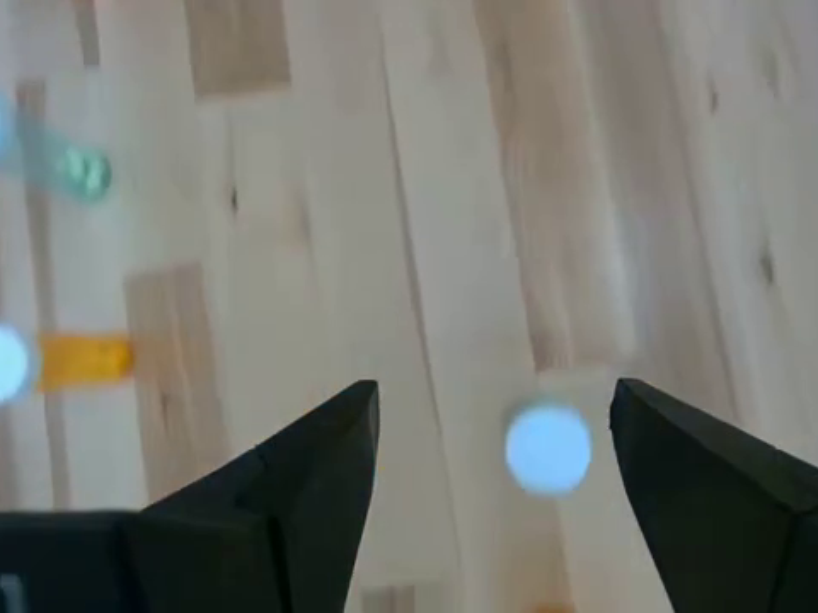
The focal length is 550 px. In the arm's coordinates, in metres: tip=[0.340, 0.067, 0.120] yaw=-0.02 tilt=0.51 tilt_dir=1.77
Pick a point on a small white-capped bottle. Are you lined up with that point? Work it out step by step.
Small white-capped bottle: at (547, 446)
Where the gripper would land: (507, 392)
Gap right in the image: about 0.012 m
Gap up in the image: about -0.016 m
Image right, in the arm's axes = (cos(yaw), sin(yaw)) = (cos(-0.02), sin(-0.02)) = (1.000, -0.020)
Image up, in the arm's axes = (-sin(yaw), cos(yaw)) = (0.020, 1.000)
Move = gap right * image right + gap up * image up = 0.012 * (1.000, -0.020) + (-0.016) * (0.020, 1.000) = (0.012, -0.016) m
Goal = tip + move = (0.340, 0.067) + (0.012, -0.016) = (0.352, 0.051) m
Distance to move = sqrt(0.012^2 + (-0.016)^2) = 0.02000 m
Lined up (within 0.02 m)? 0.02000 >= 0.02, so no
